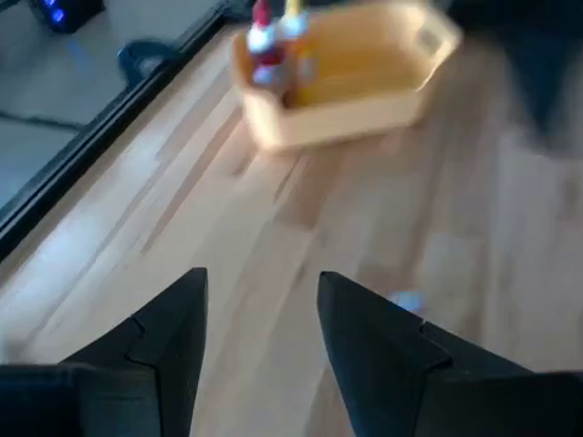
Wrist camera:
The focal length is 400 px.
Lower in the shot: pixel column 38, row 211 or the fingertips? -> the fingertips
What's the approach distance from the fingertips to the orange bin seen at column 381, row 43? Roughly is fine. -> approx. 0.39 m
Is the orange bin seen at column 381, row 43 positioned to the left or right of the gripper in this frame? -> right
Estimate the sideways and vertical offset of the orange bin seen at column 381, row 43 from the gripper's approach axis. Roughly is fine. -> 0.16 m to the right and 0.09 m up
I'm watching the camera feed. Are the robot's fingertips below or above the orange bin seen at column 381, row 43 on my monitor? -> below
